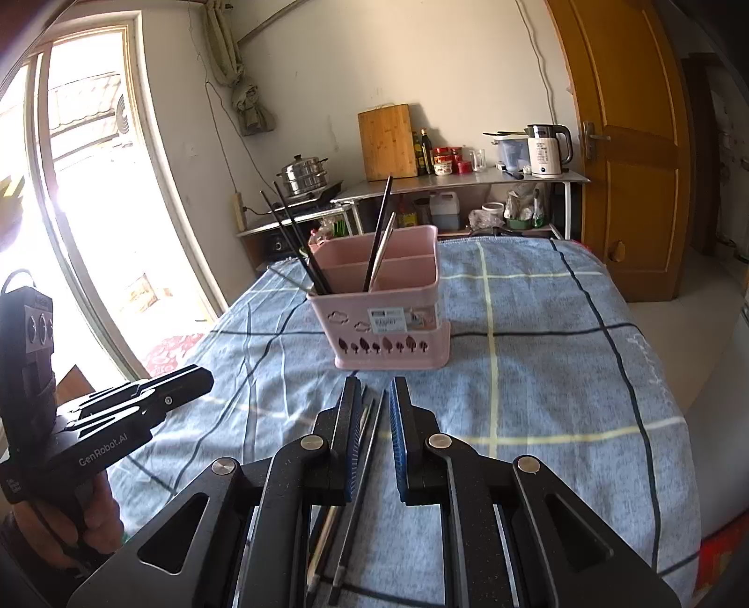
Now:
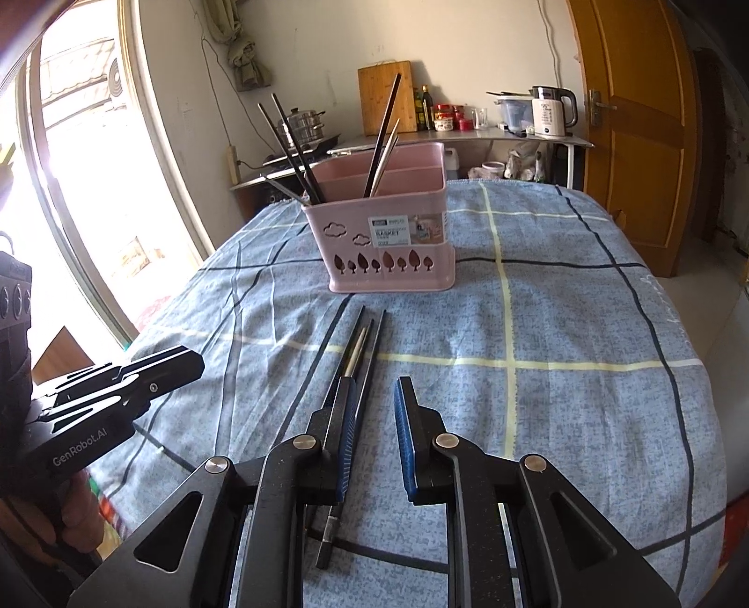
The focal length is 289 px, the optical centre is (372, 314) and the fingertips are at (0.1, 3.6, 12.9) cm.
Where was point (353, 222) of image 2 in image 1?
[354, 312]
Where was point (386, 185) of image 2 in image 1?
[385, 272]
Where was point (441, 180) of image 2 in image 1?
[434, 270]
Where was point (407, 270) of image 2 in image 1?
[404, 351]
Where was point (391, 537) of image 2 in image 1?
[388, 582]
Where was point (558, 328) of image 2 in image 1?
[539, 404]
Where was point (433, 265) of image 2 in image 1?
[428, 347]
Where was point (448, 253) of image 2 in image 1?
[442, 334]
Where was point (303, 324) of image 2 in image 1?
[312, 401]
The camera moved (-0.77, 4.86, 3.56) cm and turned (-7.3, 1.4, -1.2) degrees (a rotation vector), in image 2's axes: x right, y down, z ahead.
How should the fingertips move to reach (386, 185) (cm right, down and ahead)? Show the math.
Match in image 1: (385, 272)
Lens distortion: too large to triangulate
Depth by eye: about 28.1 cm
Right of the camera: about 1.5 cm
Down from the camera: about -13.5 cm
Offset = (right, down, depth) - fingertips = (1.5, -13.5, 28.1) - (0.1, 3.6, 12.9) = (1.4, -17.1, 15.2) cm
Would closing now pinch that exact spot? no
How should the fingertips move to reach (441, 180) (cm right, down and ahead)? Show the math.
Match in image 1: (434, 270)
Lens distortion: too large to triangulate
Depth by eye: about 26.3 cm
Right of the camera: about 6.9 cm
Down from the camera: about -13.5 cm
Offset = (right, down, depth) - fingertips = (6.9, -13.5, 26.3) - (0.1, 3.6, 12.9) = (6.8, -17.1, 13.4) cm
Would closing now pinch that exact spot? no
